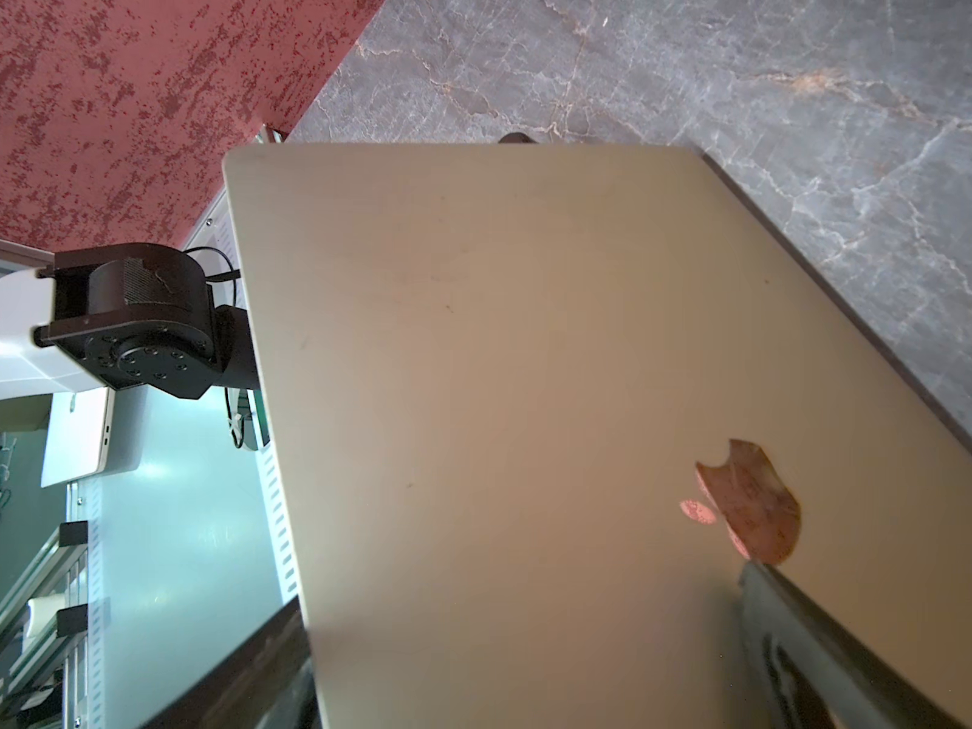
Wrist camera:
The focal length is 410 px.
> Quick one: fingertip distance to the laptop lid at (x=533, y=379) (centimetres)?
4.8 centimetres
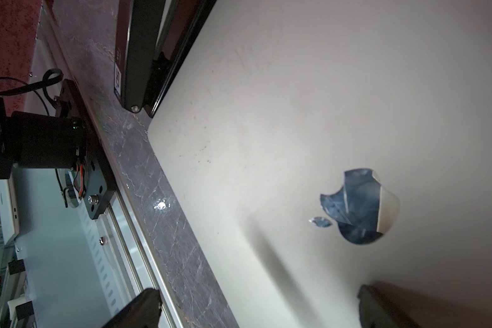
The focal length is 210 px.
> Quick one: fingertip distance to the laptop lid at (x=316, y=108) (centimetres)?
9.3 centimetres
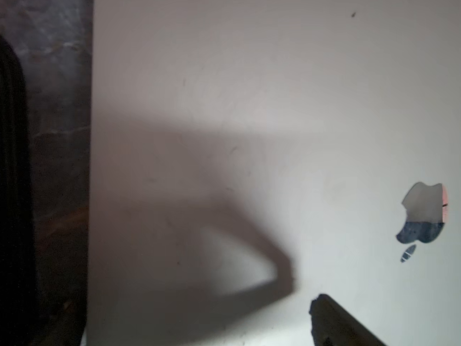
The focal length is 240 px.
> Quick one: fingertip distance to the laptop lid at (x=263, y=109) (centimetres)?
7.7 centimetres
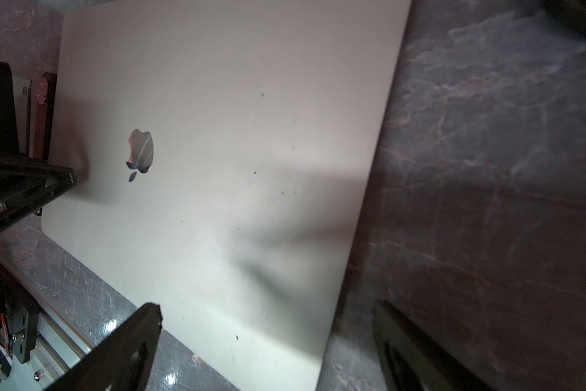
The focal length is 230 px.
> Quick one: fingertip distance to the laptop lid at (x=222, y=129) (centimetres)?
9.3 centimetres
